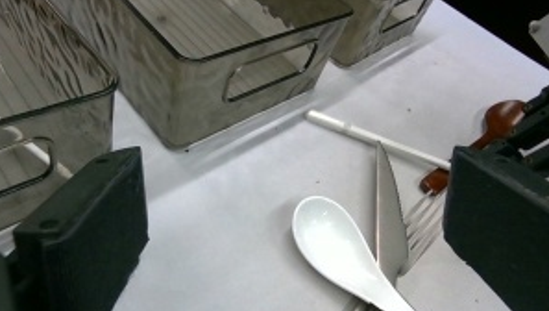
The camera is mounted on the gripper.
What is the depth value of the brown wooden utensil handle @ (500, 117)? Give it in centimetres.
~37.0 centimeters.

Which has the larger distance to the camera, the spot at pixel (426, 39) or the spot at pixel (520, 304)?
The spot at pixel (426, 39).

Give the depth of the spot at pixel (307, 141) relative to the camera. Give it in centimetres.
~30.6 centimeters.

